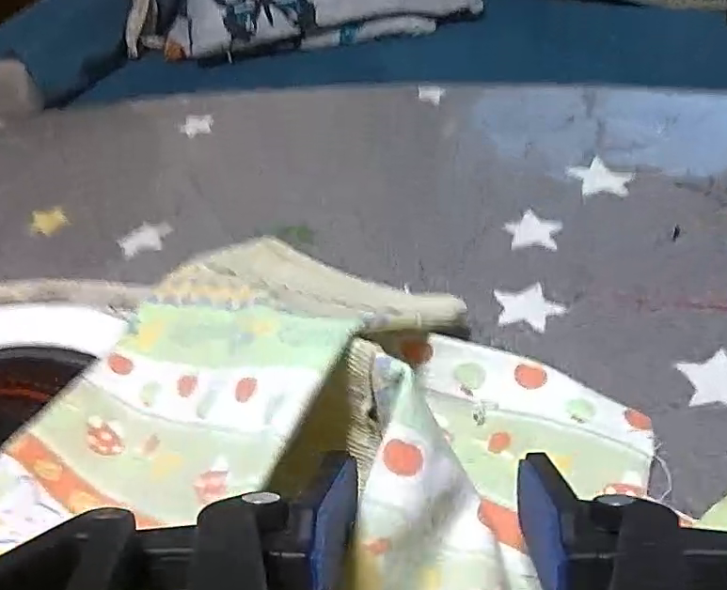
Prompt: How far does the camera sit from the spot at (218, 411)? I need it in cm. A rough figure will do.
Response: Roughly 18 centimetres from the viewpoint.

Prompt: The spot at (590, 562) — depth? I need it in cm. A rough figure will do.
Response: Approximately 9 centimetres.

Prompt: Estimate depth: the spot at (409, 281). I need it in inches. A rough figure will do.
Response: Maybe 10 inches.

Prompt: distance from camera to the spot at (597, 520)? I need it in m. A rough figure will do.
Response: It's roughly 0.09 metres from the lens.

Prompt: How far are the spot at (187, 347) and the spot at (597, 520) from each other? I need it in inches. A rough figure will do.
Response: Around 6 inches.

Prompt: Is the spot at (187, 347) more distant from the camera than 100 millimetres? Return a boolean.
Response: True

